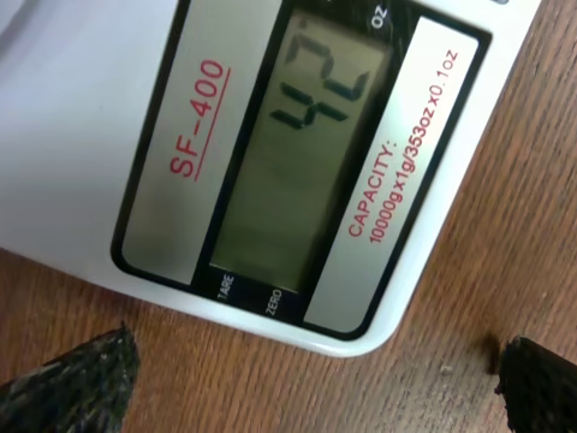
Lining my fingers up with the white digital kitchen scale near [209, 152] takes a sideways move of 2 cm left.
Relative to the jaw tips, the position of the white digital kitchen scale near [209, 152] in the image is higher.
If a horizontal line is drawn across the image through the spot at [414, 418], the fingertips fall above it.
